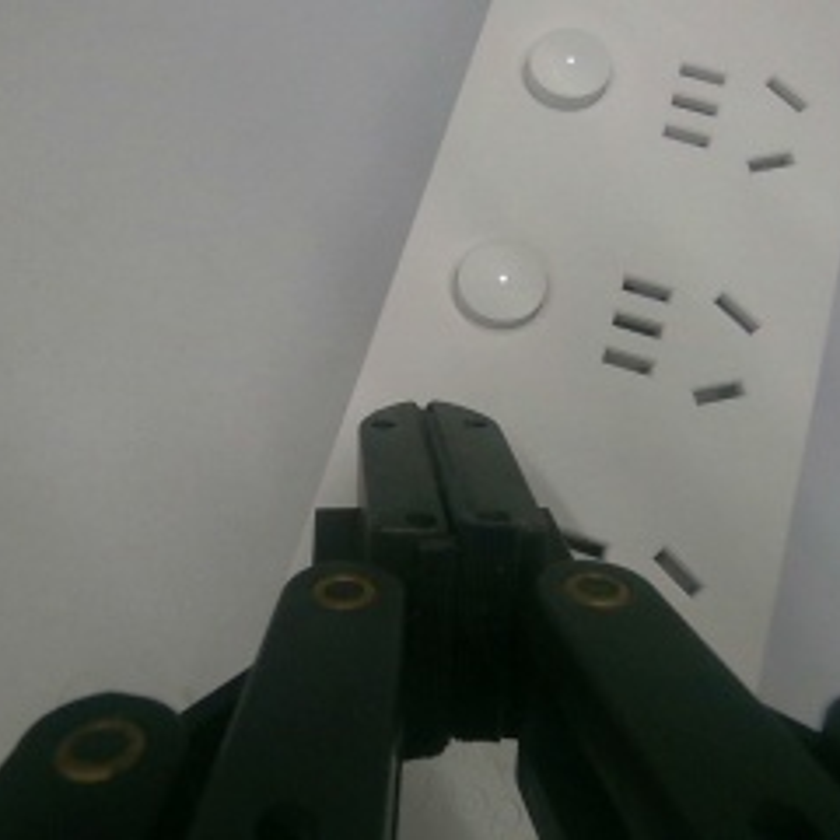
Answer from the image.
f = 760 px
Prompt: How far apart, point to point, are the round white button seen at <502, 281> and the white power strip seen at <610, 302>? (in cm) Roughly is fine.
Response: 2

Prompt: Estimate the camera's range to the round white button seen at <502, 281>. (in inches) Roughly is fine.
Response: 5

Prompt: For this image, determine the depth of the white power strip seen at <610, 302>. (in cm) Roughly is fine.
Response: 12

